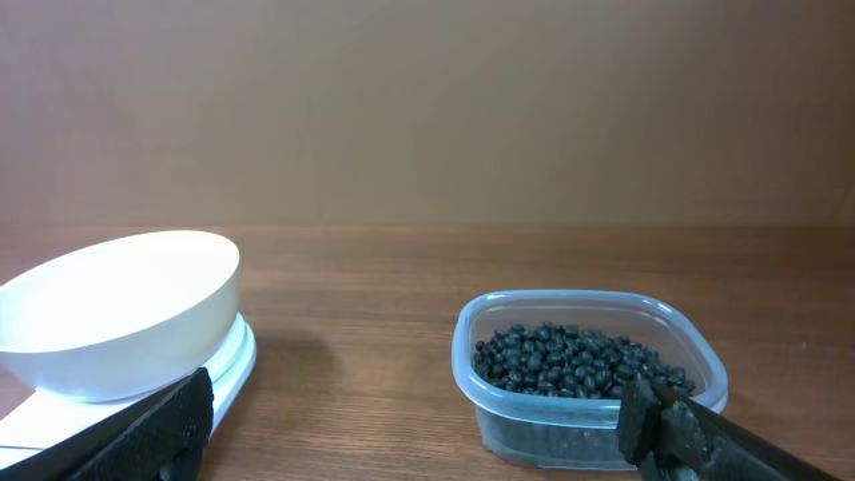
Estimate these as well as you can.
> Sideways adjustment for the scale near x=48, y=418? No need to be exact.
27 cm to the left
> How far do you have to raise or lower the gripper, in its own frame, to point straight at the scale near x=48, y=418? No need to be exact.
17 cm down
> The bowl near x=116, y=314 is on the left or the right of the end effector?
left
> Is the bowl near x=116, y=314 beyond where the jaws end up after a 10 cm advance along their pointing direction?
yep
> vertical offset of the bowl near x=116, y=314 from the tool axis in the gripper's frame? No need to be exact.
14 cm down
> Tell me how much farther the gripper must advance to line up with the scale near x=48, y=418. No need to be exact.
15 cm
